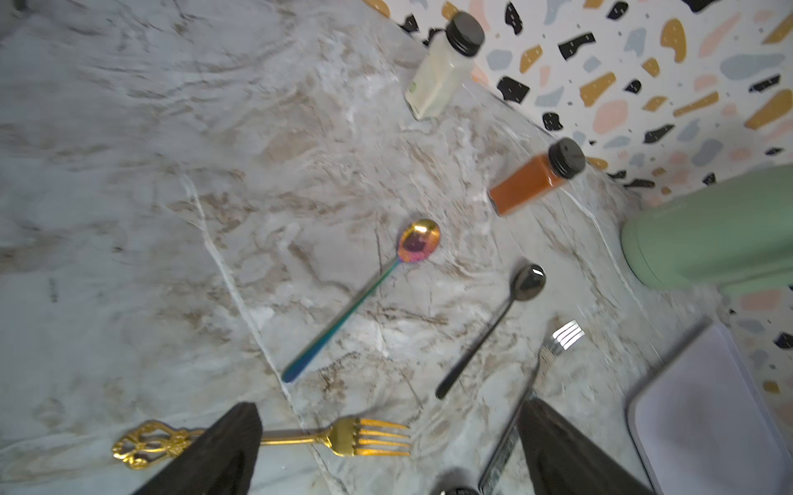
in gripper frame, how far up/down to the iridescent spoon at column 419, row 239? down 31 mm
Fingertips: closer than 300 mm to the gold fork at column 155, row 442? yep
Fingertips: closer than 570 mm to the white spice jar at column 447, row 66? yep
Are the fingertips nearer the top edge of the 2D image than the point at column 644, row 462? yep
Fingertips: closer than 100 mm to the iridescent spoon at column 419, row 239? nope
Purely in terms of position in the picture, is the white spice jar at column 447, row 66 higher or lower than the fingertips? higher
